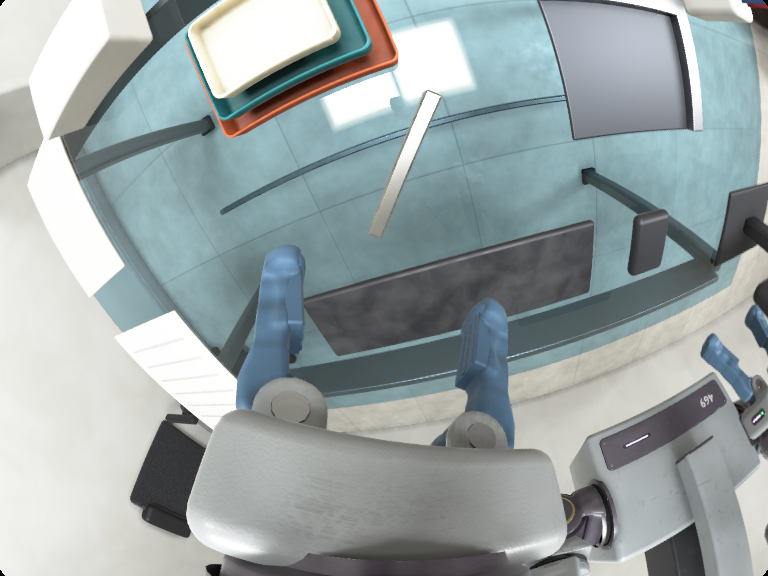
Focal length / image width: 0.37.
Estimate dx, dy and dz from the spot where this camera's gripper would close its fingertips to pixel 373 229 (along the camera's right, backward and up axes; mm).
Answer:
(-15, -210, 70)

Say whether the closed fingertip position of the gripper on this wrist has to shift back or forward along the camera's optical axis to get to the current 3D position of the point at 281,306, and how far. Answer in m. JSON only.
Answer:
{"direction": "back", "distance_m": 0.037}

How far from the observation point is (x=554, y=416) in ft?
5.61

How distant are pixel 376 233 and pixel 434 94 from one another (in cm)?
17.2

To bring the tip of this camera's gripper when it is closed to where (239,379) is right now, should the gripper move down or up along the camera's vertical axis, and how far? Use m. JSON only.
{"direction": "down", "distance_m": 0.022}

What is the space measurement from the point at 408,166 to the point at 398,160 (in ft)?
0.04

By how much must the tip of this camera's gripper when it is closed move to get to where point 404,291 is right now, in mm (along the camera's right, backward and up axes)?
(25, -267, -3)

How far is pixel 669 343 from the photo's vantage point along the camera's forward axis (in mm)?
1570

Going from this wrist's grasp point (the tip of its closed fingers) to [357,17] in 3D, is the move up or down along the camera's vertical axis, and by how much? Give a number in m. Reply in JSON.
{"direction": "up", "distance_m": 0.226}

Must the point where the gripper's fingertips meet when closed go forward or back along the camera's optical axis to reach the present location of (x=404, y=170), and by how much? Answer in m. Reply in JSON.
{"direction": "forward", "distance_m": 0.166}

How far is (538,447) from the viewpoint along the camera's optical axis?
1.58m

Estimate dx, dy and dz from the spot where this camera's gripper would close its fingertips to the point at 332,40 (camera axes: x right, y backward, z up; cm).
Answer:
(-4.3, -4.2, 19.7)

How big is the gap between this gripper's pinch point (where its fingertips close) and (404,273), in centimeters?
25.4

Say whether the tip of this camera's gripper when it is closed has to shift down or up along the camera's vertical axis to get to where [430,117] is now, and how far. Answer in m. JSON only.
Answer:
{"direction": "up", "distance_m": 0.175}

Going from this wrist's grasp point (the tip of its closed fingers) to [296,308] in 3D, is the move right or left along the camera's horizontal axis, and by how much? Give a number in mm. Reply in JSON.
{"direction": "left", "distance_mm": 30}

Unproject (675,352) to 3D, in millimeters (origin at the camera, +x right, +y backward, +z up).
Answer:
(2485, -1495, -550)

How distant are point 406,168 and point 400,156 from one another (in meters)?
0.01

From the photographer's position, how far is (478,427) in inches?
2.71

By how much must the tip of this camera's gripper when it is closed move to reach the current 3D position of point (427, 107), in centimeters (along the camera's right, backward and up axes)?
(4.1, -12.5, 18.3)

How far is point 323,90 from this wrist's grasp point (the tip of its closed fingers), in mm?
237
